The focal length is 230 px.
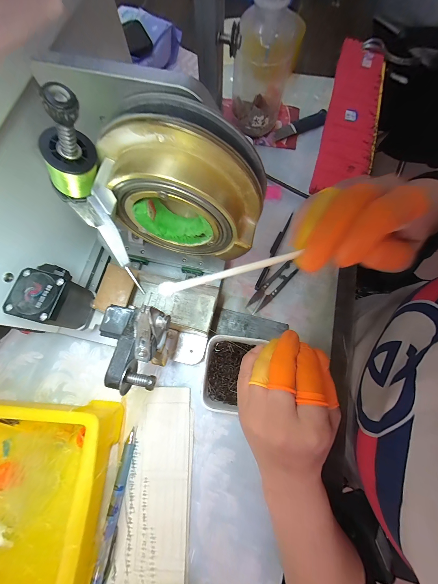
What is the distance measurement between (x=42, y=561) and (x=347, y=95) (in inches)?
27.34

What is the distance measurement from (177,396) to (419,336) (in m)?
0.250

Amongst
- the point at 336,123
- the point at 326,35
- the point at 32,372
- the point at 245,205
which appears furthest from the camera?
the point at 326,35

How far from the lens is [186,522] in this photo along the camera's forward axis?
233 mm

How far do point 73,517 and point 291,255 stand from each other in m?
0.260

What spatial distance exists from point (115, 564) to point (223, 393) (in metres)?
0.191

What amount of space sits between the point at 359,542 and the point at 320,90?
2.026 ft

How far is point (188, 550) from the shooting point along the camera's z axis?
0.758ft

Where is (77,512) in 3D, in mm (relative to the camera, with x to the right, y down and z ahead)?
(-112, 175, 180)

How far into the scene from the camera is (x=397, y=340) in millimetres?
226

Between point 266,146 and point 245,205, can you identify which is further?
point 266,146

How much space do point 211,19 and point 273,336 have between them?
0.328m

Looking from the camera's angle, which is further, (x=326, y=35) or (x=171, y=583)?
(x=326, y=35)

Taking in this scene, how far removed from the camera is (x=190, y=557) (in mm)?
230

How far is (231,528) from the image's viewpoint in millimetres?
235

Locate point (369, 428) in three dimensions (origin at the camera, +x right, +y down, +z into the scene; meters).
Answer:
(0.138, 0.125, 0.207)

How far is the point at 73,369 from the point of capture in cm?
27.7

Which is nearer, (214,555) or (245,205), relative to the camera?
(245,205)

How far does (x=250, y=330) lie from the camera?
28.9 centimetres

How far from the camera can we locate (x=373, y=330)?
0.966 ft

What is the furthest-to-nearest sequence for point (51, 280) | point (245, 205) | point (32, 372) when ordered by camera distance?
point (32, 372) > point (51, 280) > point (245, 205)

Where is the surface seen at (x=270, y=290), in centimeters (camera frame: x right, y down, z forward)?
(6.9, -0.2, 30.3)

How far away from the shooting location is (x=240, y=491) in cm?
24.3
